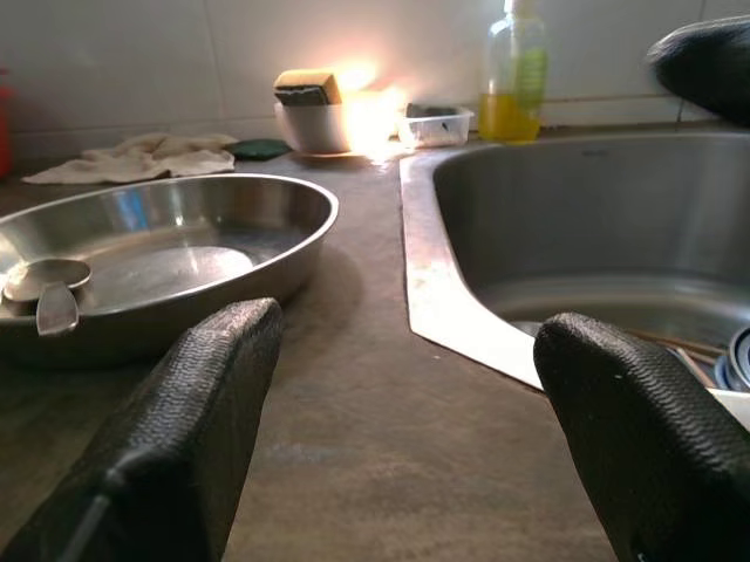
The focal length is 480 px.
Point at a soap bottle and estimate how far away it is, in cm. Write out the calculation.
Pixel: (513, 79)
Edges: (483, 68), (545, 74)
Size in pixels = sqrt((545 - 483)^2 + (74 - 68)^2) = 62 px
Physical size: about 6.6 cm
Depth = focal length * physical size / size in pixels = 480 * 6.6 / 62 = 51.1 cm
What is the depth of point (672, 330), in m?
0.528
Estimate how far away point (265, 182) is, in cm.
30.2
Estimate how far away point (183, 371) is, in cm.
6.7
